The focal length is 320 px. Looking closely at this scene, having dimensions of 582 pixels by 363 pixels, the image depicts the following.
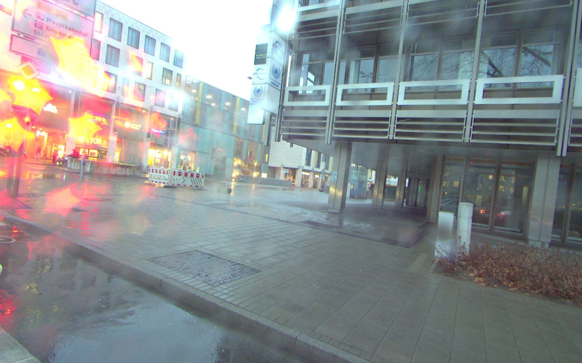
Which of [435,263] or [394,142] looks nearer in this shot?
[435,263]

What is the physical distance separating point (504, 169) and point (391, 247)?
1163 cm

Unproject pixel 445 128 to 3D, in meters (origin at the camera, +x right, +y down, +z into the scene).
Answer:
(5.77, -1.89, 11.69)

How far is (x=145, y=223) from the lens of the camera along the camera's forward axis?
744 centimetres

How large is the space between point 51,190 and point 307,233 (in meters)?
9.89

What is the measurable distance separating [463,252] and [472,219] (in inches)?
45.0

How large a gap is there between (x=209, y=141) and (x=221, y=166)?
5397 millimetres

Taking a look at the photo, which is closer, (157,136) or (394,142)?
(394,142)

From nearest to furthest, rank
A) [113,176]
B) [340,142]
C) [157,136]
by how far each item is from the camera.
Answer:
[340,142]
[113,176]
[157,136]

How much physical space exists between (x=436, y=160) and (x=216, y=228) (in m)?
11.5

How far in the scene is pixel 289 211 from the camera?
1321 centimetres

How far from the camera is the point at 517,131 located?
34.7ft

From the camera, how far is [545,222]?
1037 cm

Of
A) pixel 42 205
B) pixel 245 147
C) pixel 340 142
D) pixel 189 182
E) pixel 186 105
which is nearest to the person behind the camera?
pixel 42 205

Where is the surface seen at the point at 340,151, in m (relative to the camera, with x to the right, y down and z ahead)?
(2.25, -1.32, 14.14)

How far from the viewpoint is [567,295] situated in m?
5.00

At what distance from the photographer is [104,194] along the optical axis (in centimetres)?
1217

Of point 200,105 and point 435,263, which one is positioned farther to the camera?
point 200,105

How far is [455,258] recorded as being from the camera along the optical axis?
6304 millimetres

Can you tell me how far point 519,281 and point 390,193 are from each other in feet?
173

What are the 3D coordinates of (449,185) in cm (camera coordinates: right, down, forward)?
(1015, 24, 1998)

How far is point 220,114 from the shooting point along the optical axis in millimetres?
65606

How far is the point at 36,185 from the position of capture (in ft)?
42.2
